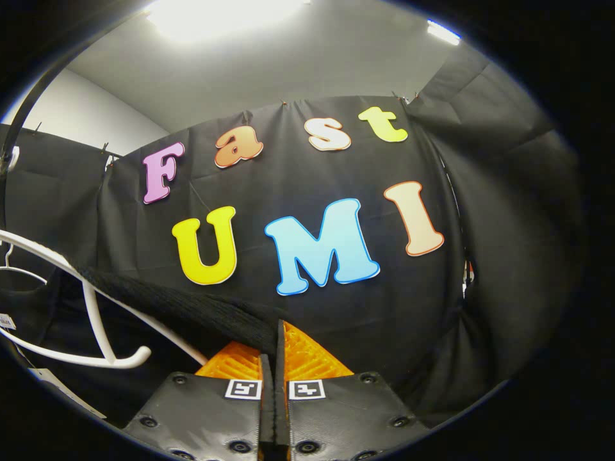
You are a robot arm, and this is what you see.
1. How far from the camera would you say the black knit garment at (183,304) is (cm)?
Around 10.4 cm
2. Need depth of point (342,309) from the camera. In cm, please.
Around 61.2 cm
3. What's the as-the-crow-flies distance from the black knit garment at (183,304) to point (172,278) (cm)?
Around 72.8 cm
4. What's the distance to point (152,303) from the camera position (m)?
Around 0.097 m
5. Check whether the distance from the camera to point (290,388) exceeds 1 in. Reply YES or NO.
YES
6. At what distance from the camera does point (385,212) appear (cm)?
Around 69.5 cm
